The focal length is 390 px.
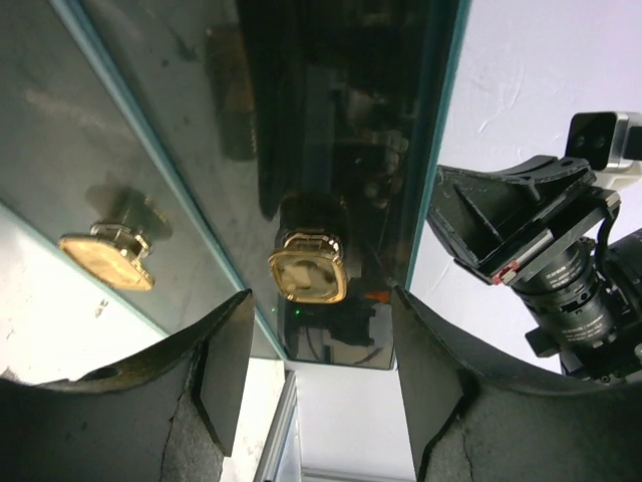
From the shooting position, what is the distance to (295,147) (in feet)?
0.351

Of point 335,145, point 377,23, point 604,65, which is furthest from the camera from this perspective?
point 604,65

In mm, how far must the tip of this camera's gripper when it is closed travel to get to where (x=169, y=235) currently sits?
65

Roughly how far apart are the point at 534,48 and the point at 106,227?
522 millimetres

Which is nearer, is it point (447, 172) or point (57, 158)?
point (57, 158)

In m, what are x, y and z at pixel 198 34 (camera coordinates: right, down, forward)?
(-0.028, -0.045, 0.084)

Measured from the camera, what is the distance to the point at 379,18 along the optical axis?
0.252 feet

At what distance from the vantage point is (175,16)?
8.2 centimetres

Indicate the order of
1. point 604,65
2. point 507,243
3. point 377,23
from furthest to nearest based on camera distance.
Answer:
point 604,65, point 507,243, point 377,23

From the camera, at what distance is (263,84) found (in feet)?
0.303

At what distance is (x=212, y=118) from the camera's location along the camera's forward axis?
0.337 ft

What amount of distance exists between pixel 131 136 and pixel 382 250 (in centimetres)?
8.8

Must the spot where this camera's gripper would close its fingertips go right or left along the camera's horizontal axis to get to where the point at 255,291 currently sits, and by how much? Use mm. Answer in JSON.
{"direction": "left", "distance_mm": 33}

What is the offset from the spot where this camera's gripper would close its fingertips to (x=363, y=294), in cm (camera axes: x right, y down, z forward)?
(1.8, 0.4, 2.5)

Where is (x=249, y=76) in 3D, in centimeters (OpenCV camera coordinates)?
(-1.8, -3.9, 9.1)

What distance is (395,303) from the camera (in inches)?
5.25

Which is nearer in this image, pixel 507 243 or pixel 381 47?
pixel 381 47

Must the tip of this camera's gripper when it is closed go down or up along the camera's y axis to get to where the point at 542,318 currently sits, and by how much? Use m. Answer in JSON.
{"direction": "down", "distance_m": 0.039}

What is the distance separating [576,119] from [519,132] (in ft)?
0.823

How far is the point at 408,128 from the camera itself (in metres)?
0.097

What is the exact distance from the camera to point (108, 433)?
53 mm

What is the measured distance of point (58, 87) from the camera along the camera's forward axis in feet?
0.325

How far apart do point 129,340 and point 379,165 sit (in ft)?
0.676

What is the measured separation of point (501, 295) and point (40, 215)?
0.615 meters

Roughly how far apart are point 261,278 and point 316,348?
89 millimetres

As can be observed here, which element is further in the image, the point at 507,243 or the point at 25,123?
the point at 507,243

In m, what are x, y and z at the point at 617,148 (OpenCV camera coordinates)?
(0.196, -0.064, 0.262)
